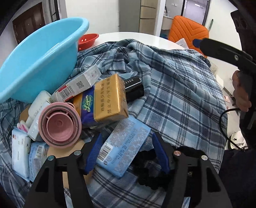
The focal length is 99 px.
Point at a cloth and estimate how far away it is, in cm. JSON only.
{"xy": [175, 89], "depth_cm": 19.2}
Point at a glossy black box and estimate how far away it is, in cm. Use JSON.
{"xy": [133, 87], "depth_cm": 15.0}
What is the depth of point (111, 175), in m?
0.10
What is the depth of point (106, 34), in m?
0.41
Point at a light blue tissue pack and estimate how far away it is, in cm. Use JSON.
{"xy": [123, 145], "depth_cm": 11.1}
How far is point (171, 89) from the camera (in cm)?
19.3
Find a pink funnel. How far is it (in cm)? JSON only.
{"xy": [59, 125], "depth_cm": 9.6}
